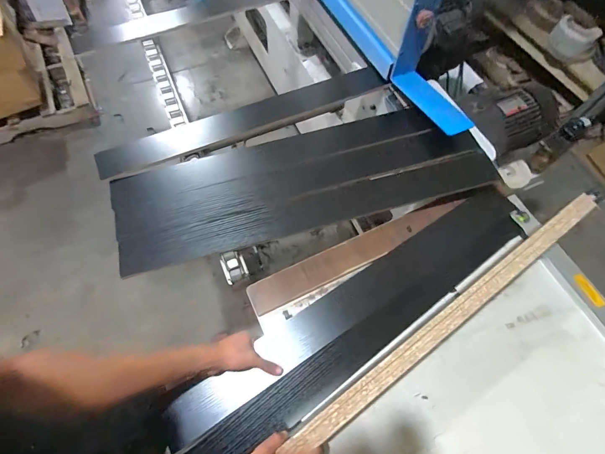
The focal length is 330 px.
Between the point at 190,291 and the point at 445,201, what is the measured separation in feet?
3.756

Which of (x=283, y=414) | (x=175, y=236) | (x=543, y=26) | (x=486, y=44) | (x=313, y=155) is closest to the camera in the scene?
(x=283, y=414)

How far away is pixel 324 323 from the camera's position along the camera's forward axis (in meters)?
0.678

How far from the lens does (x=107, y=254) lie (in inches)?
67.46

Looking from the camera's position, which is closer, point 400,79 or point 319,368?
point 319,368

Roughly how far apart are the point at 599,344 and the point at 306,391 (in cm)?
60.7

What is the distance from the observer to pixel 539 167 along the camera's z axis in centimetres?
118.5

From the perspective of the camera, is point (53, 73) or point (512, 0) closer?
point (512, 0)

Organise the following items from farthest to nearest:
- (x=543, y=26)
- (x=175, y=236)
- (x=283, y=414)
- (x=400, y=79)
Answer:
(x=543, y=26)
(x=400, y=79)
(x=175, y=236)
(x=283, y=414)

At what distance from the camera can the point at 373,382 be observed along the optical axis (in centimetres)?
57.8

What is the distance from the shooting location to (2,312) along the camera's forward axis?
5.026ft

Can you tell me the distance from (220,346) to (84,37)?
8.058 ft

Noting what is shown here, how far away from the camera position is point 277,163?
79.8 centimetres

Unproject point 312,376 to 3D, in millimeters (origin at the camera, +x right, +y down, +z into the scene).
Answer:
(19, 294, 643)

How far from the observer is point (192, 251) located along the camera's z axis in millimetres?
697

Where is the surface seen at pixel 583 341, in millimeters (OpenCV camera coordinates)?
(580, 237, 675)

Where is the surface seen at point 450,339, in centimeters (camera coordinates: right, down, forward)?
(31.5, 24.0, 69.8)

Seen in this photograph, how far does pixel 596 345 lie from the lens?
667mm

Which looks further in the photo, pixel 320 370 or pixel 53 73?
pixel 53 73

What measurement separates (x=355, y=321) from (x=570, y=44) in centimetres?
195.8

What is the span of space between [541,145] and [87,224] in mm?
2069

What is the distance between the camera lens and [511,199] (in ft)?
2.683

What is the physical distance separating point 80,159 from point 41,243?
50.3 cm
